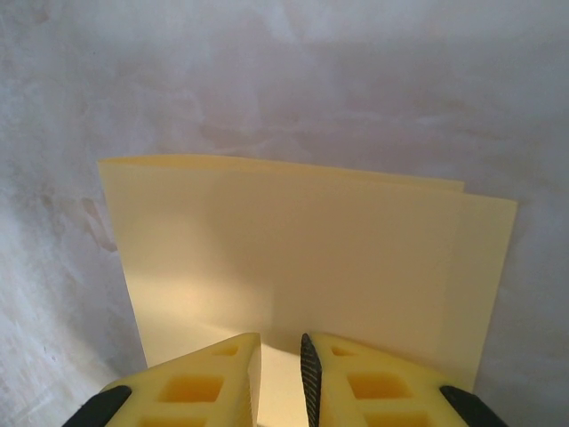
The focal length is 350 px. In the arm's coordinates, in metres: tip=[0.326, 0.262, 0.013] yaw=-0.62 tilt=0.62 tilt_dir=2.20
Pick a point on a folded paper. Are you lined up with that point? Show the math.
Folded paper: pixel (293, 258)
Spot straight below the gripper: (287, 349)
Gap right in the picture ≈ 0.003 m
Gap up in the picture ≈ 0.028 m
Picture right, in the arm's axes = (cos(yaw), sin(yaw)) = (cos(-0.62), sin(-0.62)) = (0.814, -0.581)
Picture up, in the arm's axes = (-sin(yaw), cos(yaw)) = (0.581, 0.814)
Move = gap right × picture right + gap up × picture up = 0.003 × (0.814, -0.581) + 0.028 × (0.581, 0.814) = (0.019, 0.021) m
Goal = tip + move = (0.326, 0.262) + (0.019, 0.021) = (0.345, 0.283) m
Distance to move = √(0.019² + 0.021²) = 0.028 m
Lined up (within 0.02 m)? 0.028 ≥ 0.02, so no
